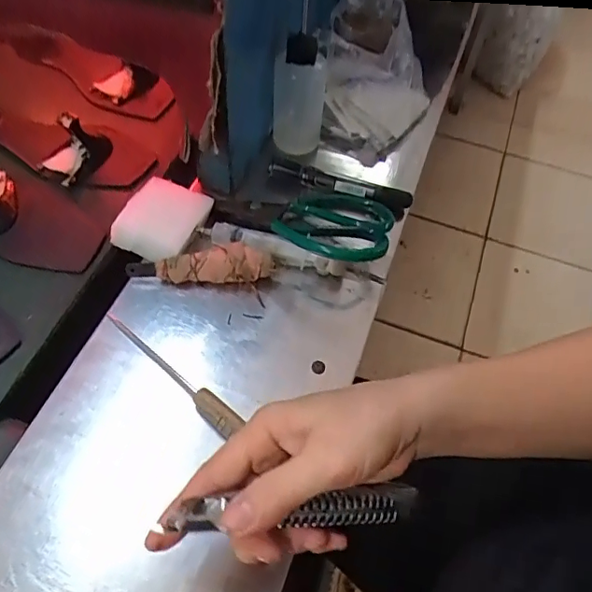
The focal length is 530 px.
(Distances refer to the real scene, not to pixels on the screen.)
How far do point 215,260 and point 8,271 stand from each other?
0.615 feet

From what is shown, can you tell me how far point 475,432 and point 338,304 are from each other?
18.3 cm

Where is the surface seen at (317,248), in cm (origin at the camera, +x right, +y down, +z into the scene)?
(1.7, -3.8, 42.8)

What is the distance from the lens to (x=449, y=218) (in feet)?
7.15

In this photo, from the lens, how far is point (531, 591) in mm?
280

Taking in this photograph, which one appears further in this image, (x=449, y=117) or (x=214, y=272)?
(x=449, y=117)

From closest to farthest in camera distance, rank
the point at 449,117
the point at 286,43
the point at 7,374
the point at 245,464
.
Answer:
the point at 245,464, the point at 7,374, the point at 286,43, the point at 449,117

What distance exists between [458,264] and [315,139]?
1.02 metres

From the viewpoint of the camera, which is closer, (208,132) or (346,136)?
(208,132)

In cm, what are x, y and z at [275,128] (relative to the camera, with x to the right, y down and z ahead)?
(-2.2, -18.2, 57.3)

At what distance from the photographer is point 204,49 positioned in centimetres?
38.2

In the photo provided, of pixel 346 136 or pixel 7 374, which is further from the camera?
pixel 346 136

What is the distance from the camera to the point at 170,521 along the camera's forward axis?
10.29 inches

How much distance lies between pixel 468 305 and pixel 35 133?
123.9cm

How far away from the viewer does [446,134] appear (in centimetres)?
198.0

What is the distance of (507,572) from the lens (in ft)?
0.99

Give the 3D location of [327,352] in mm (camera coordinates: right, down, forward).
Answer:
(25, 45, 418)

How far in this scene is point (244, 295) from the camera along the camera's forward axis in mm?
440

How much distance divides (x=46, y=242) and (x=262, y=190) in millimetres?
221

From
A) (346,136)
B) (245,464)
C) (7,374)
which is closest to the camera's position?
(245,464)

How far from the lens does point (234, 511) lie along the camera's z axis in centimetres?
25.6

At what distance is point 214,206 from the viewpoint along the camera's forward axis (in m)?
0.47

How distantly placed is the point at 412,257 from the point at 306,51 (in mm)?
975
